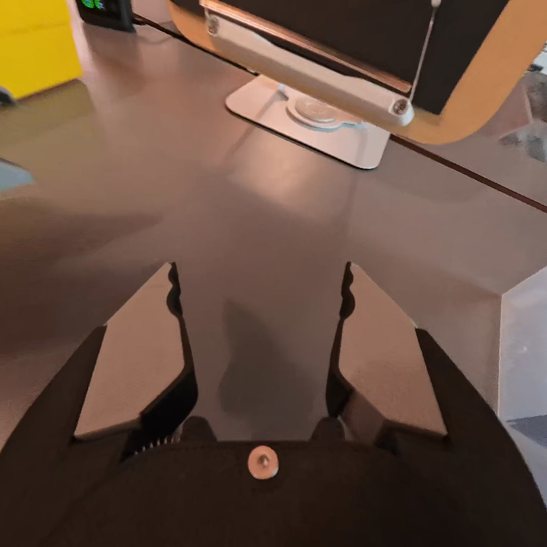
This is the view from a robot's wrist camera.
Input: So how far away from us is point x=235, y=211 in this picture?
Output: Looks like 9.9 inches.
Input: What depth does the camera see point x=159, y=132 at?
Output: It's 11.7 inches away.
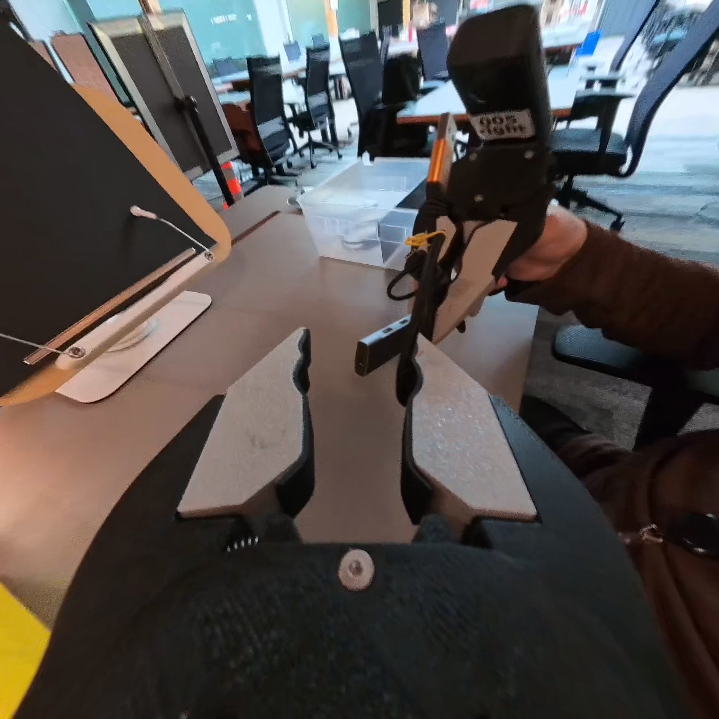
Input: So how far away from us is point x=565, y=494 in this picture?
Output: Looks like 2.6 inches.
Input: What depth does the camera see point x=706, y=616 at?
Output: It's 8.0 inches away.
